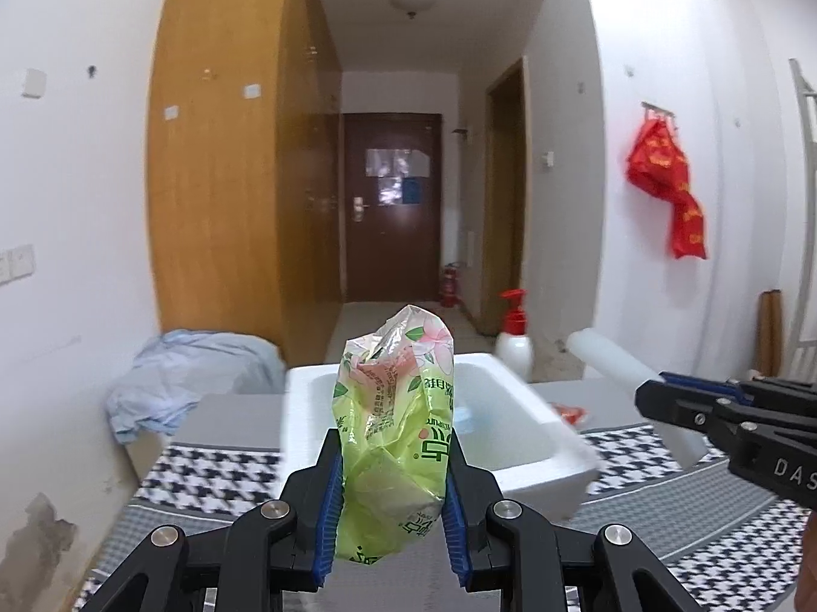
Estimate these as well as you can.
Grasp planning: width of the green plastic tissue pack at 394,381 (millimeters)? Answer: Probably around 33 mm.
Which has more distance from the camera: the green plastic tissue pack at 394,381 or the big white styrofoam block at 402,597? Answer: The big white styrofoam block is further.
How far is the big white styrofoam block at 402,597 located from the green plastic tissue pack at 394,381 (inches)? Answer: The distance is about 6.1 in.
